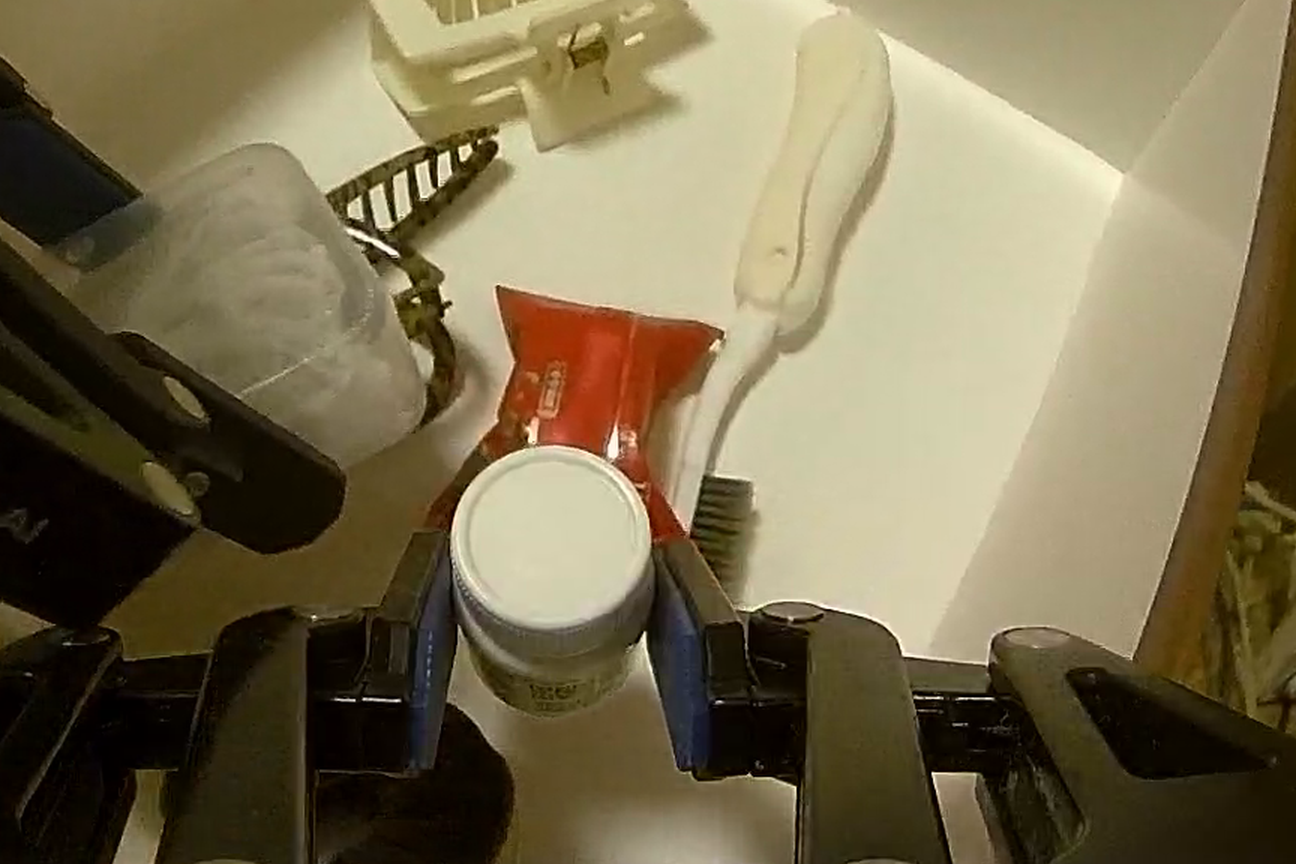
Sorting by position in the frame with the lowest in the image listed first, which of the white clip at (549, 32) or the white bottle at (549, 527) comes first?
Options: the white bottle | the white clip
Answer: the white bottle
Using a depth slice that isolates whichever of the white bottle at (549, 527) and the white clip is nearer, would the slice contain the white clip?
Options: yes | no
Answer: no
